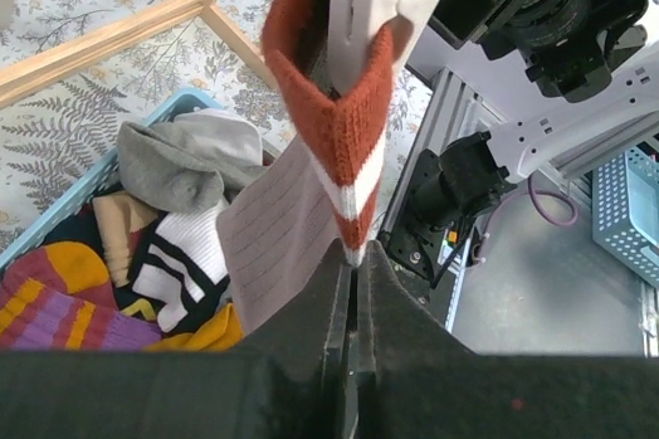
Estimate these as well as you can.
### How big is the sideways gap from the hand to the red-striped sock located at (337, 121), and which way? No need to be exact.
2 mm to the left

